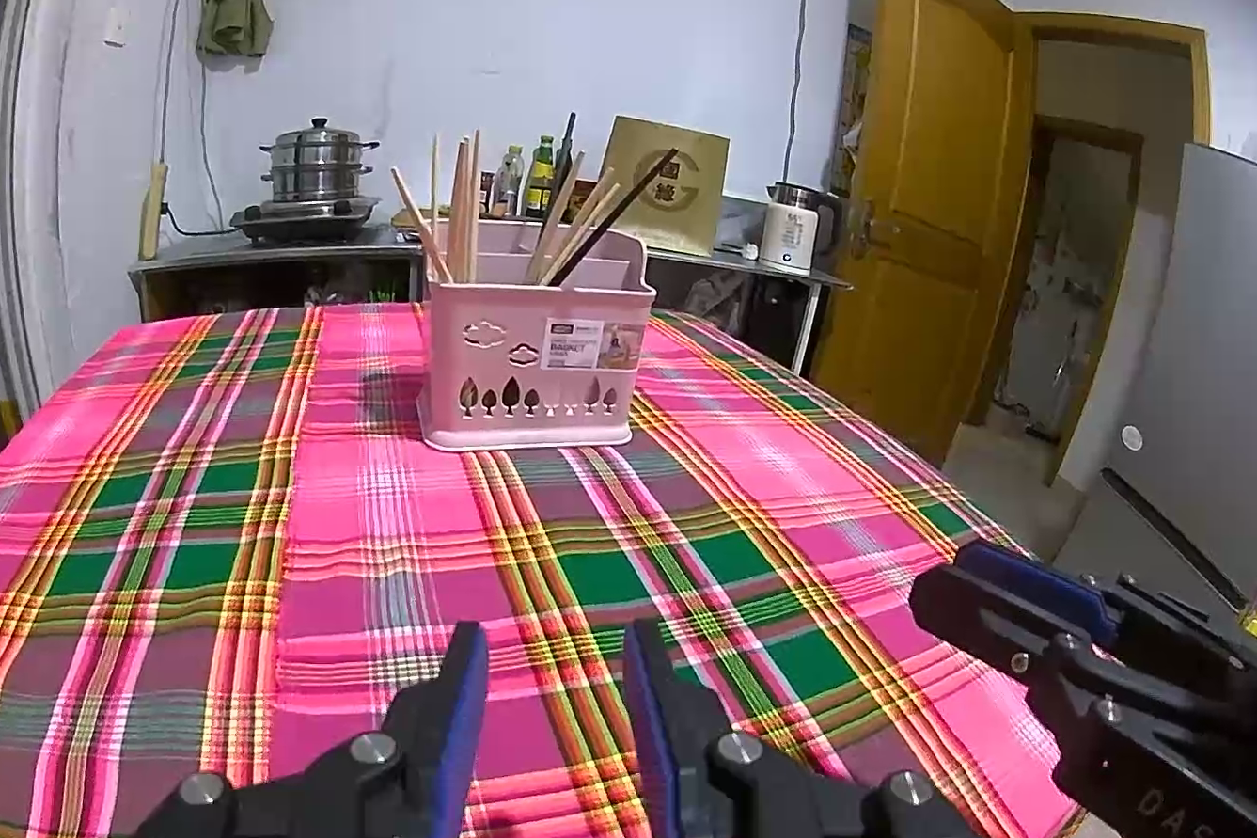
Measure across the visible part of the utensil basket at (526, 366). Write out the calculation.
True size ≈ 14.1 cm
Edges: (425, 332), (641, 347)
Apparent size = √((641 − 425)² + (347 − 332)²) = 217 px
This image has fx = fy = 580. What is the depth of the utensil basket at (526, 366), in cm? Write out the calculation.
Depth = focal length × true size ÷ apparent size = 580 × 14.1 ÷ 217 = 37.7 cm
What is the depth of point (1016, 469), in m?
2.346
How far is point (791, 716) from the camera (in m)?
0.213
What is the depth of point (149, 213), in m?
1.003
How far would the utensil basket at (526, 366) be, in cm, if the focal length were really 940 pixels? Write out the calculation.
Depth = focal length × true size ÷ apparent size = 940 × 14.1 ÷ 217 = 61.1 cm
